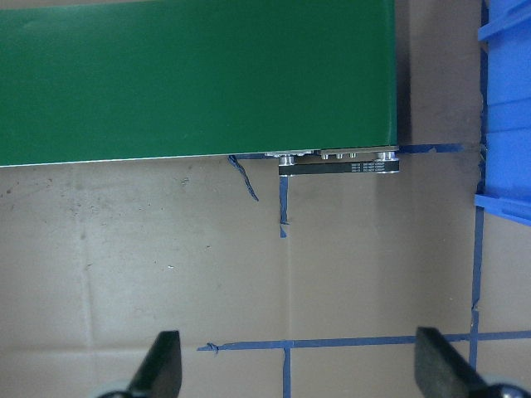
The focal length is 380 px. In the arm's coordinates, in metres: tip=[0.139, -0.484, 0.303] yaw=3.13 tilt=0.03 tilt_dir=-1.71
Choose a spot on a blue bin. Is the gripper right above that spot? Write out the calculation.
Blue bin: at (506, 198)
Where the gripper would land: (277, 231)
Error right in the picture ≈ 0.239 m
Error up in the picture ≈ 0.038 m
Picture right, in the arm's axes = (cos(yaw), sin(yaw)) = (cos(3.13), sin(3.13)) = (-1.000, 0.012)
Picture up, in the arm's axes = (-sin(yaw), cos(yaw)) = (-0.012, -1.000)
Move = error right · picture right + error up · picture up = 0.239 · (-1.000, 0.012) + 0.038 · (-0.012, -1.000) = (-0.239, -0.035) m
Goal = tip + move = (0.139, -0.484) + (-0.239, -0.035) = (-0.100, -0.519) m
Length of the move = √((-0.239)² + (-0.035)²) = 0.242 m
Lined up (within 0.02 m)? 0.242 ≥ 0.02, so no
